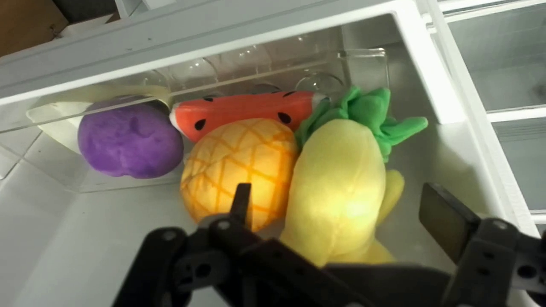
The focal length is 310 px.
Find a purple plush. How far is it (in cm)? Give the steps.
Position in the image: (130, 140)
Edge pixels: (123, 107), (138, 178)
Apparent span = √((138 − 123)² + (178 − 107)²) = 73 px
Real span ≈ 6.3 cm
Distance from the camera = focal length × real span ÷ apparent span = 310 × 6.3 ÷ 73 = 26.8 cm
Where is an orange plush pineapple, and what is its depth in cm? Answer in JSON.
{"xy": [256, 166], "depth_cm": 19.2}
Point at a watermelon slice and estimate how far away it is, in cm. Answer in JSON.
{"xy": [239, 111], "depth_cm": 25.4}
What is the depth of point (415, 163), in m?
0.217
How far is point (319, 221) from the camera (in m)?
0.162
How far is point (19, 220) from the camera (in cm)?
34.4
